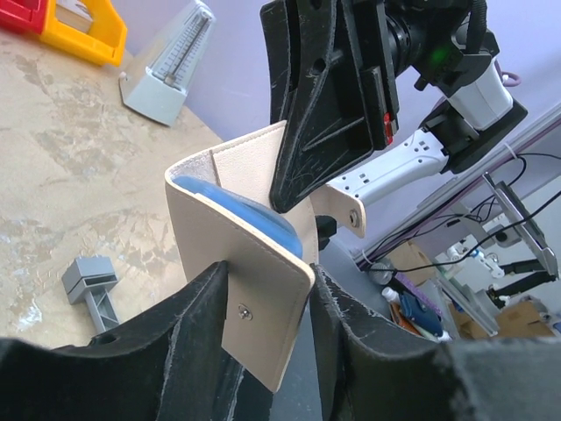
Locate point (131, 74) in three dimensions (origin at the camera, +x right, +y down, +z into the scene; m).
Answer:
(-0.268, -0.239, 0.585)

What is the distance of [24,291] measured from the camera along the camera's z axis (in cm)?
28.7

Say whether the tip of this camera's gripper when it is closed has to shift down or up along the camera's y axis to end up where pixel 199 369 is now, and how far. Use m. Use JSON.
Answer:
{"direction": "down", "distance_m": 0.017}

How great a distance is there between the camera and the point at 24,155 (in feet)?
1.219

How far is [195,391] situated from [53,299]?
0.282 metres

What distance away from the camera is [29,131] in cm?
39.7

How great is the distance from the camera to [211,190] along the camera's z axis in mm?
145

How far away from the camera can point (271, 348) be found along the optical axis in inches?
5.82

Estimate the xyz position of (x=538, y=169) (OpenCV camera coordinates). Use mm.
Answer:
(535, -92, 716)

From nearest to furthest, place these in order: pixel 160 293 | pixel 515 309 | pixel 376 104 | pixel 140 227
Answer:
1. pixel 376 104
2. pixel 160 293
3. pixel 140 227
4. pixel 515 309

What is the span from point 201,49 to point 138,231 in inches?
13.45

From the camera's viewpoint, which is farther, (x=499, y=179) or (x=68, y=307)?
(x=499, y=179)

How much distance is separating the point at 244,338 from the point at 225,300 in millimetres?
36

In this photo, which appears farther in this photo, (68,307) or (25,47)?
(25,47)

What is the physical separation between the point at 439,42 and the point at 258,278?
0.839ft

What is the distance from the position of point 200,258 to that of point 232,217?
3.5 cm

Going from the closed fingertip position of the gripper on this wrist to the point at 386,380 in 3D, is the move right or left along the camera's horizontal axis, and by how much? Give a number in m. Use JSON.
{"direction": "right", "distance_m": 0.022}

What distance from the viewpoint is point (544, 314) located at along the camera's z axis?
237.3 centimetres

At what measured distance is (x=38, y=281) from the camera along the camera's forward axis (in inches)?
11.82

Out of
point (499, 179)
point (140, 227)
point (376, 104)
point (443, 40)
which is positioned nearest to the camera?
point (376, 104)

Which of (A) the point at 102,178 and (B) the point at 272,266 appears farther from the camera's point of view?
(A) the point at 102,178

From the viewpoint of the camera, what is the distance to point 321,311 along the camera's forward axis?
9.9cm

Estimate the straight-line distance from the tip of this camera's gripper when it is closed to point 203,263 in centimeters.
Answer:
2.8

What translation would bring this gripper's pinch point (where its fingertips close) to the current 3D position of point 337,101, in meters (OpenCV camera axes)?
(0.039, -0.092, 0.057)

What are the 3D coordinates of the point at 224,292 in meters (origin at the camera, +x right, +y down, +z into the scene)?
(-0.023, 0.030, 0.129)

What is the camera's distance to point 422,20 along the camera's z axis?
263 millimetres
